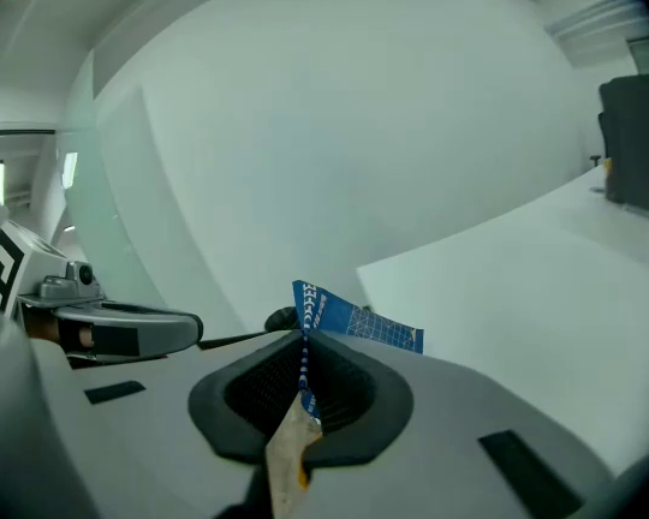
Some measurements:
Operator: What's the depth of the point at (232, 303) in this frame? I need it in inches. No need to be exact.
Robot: 47
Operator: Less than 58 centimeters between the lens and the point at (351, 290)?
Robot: No.
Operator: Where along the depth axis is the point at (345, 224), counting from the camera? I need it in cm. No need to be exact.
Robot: 100
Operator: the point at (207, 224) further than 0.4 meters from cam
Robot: Yes.
